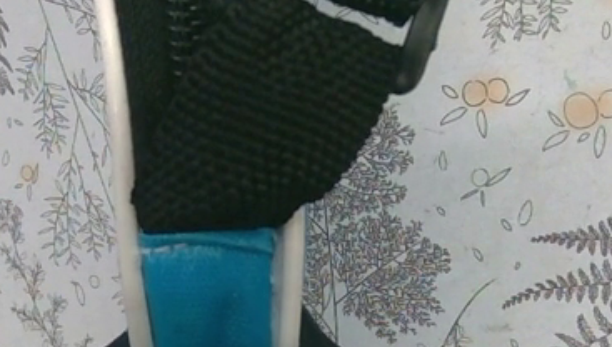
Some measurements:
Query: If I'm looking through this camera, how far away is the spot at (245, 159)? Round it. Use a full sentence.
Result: The spot at (245, 159) is at a depth of 9 cm.
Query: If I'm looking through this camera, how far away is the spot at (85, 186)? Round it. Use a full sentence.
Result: The spot at (85, 186) is at a depth of 33 cm.
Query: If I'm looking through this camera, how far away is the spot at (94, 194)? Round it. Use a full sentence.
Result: The spot at (94, 194) is at a depth of 33 cm.
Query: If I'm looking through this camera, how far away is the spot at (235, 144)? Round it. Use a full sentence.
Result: The spot at (235, 144) is at a depth of 9 cm.
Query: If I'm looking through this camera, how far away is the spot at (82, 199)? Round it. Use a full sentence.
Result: The spot at (82, 199) is at a depth of 33 cm.
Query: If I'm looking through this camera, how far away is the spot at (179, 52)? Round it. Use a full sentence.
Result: The spot at (179, 52) is at a depth of 9 cm.
